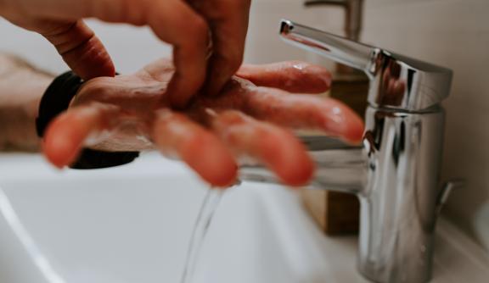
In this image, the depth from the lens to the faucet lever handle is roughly 42.4 cm.
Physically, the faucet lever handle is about 10.6 cm in length.
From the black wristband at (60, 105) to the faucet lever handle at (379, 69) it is 20.6 cm.
